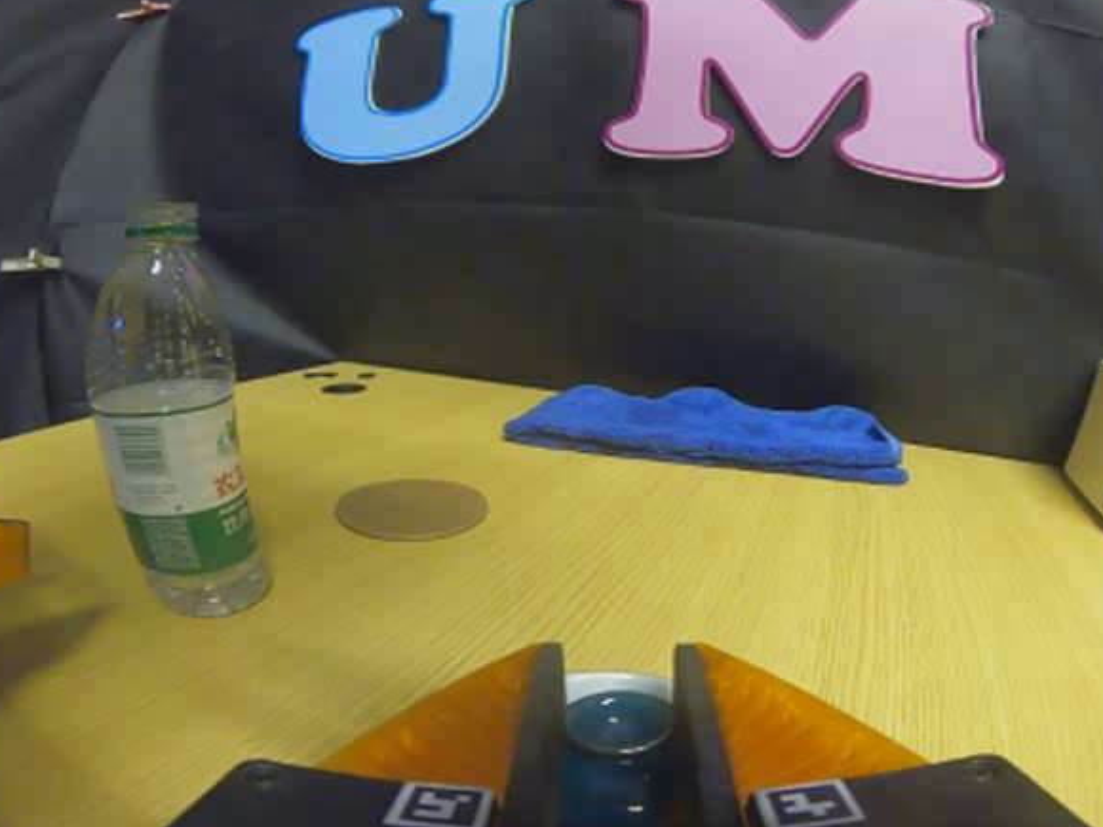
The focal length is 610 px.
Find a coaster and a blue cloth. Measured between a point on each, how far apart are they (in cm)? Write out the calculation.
Coaster: at (413, 508), depth ≈ 38.6 cm
Blue cloth: at (693, 426), depth ≈ 53.7 cm
Difference across the image ≈ 21.3 cm
Depth difference = 53.7 − 38.6 = 15.1 cm
Distance = √(difference across the image² + depth difference²) = √(21.3² + 15.1²) = 26.1 cm
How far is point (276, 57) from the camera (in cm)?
61.5
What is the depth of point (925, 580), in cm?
31.6
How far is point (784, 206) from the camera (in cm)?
52.8
